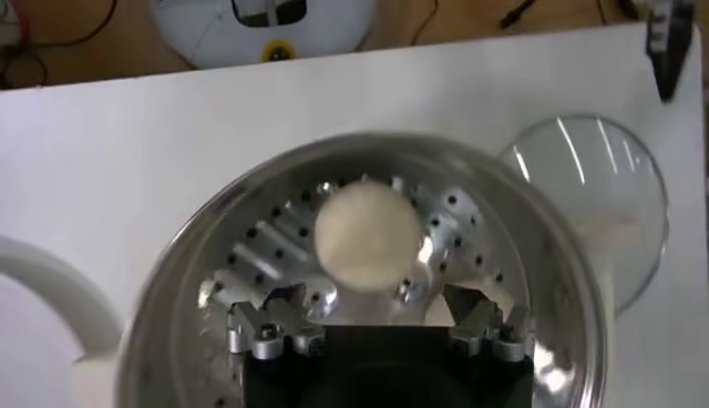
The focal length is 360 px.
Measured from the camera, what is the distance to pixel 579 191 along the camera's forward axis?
18.69 inches

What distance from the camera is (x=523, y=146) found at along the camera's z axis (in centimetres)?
45.9

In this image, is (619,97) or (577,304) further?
(619,97)

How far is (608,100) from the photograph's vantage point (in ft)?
1.567

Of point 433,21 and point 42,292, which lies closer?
point 42,292

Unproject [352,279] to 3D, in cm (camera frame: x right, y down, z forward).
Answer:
(-0.4, 5.3, 26.0)

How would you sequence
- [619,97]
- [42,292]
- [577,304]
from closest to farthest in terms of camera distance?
[577,304], [42,292], [619,97]

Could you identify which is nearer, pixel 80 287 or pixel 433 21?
pixel 80 287

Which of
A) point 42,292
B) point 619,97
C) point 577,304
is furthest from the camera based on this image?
point 619,97

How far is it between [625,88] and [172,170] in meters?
0.577

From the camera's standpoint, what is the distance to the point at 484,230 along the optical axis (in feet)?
0.958

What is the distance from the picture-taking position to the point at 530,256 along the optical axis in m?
0.278

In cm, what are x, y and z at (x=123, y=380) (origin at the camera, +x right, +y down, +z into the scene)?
(-12.5, 9.3, 19.1)

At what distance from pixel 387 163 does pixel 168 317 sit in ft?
0.590

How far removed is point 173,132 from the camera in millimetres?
384

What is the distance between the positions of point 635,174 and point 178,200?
58.0cm

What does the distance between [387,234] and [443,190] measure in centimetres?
6.4

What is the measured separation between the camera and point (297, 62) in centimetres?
40.8

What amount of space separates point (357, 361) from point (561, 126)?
0.448 meters

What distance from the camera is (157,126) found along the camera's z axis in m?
0.381

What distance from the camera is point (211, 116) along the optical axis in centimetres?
39.1

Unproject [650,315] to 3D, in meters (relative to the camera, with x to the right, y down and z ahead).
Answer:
(0.416, 0.156, 0.511)

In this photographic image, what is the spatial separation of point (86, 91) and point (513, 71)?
482 mm
